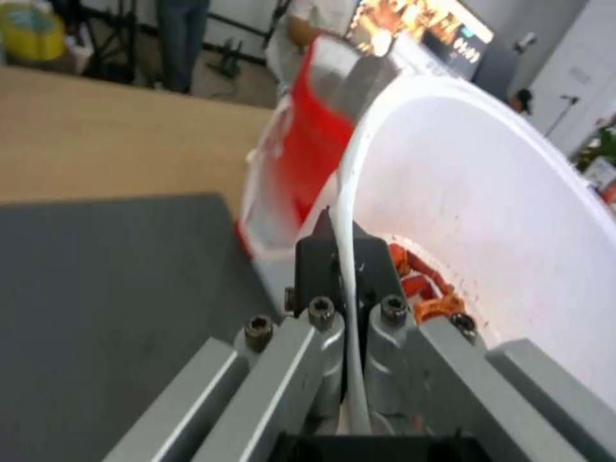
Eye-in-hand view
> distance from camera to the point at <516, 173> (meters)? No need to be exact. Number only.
0.19
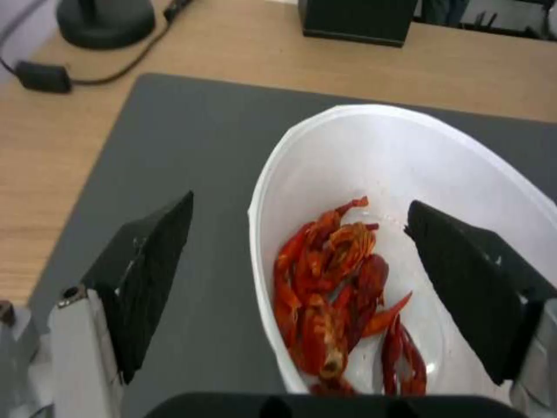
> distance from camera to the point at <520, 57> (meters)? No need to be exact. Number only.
0.63
